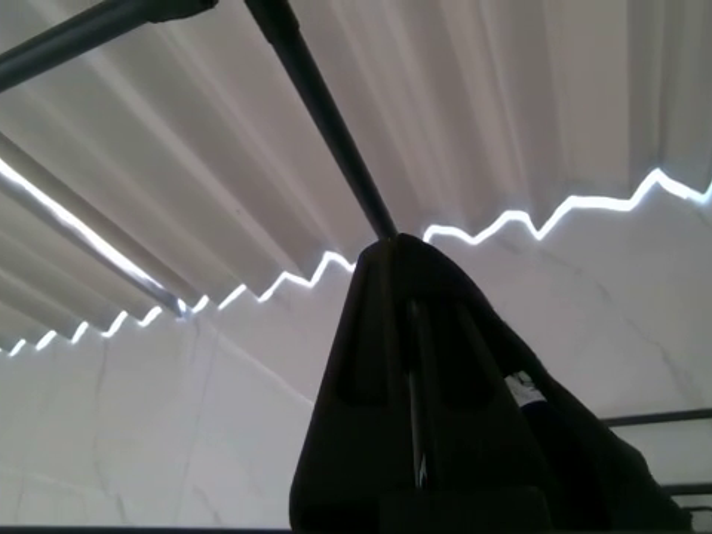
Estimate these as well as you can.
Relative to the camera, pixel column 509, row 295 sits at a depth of 1.3 meters.
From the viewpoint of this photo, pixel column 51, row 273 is 1.6 meters away.
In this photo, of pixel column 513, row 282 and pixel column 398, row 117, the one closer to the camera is pixel column 398, row 117.
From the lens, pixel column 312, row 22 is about 0.9 meters away.
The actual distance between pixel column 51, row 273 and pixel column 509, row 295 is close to 1.4 meters.
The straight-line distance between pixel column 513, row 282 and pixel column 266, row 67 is 0.8 meters.
